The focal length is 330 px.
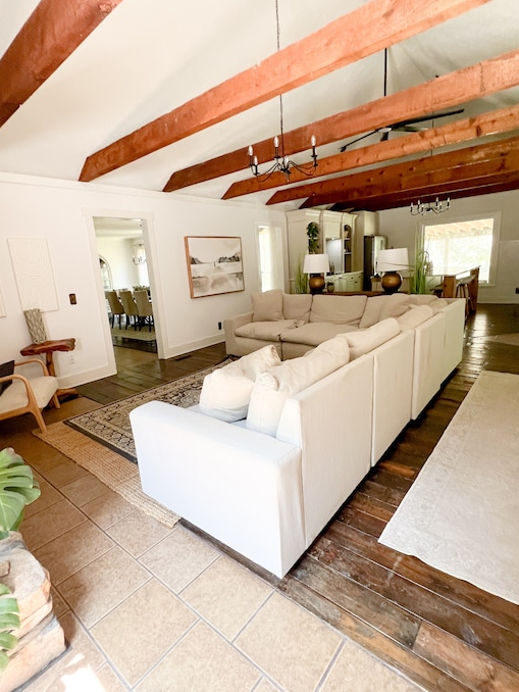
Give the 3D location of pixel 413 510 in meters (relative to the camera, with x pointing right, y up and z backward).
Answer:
(0.79, -0.86, -1.79)

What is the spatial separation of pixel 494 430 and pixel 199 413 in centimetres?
221

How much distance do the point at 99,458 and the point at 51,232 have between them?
2.68 m

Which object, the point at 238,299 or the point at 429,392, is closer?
the point at 429,392

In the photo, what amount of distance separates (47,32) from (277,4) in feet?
5.73

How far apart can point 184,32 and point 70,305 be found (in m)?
2.86

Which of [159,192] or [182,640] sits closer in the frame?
[182,640]

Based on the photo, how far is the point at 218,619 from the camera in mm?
1277

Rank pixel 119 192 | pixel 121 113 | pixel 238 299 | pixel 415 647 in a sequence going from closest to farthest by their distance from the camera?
pixel 415 647 < pixel 121 113 < pixel 119 192 < pixel 238 299

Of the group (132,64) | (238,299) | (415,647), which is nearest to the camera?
(415,647)

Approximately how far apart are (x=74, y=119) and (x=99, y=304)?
6.44 ft

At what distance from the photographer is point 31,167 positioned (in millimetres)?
3325

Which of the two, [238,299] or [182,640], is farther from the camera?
[238,299]

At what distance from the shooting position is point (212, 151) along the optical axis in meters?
4.31

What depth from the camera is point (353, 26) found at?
1.94m

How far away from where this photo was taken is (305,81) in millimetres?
2207

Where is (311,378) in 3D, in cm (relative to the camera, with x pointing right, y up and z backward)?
(23, -15, -157)

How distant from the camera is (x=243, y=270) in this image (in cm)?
616

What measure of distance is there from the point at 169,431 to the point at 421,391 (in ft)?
6.76

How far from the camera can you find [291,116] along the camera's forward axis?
4.12 metres

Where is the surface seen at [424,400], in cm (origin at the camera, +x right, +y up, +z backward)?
(136, -45, -286)

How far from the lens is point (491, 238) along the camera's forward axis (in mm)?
8241

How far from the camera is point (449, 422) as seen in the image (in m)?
2.73
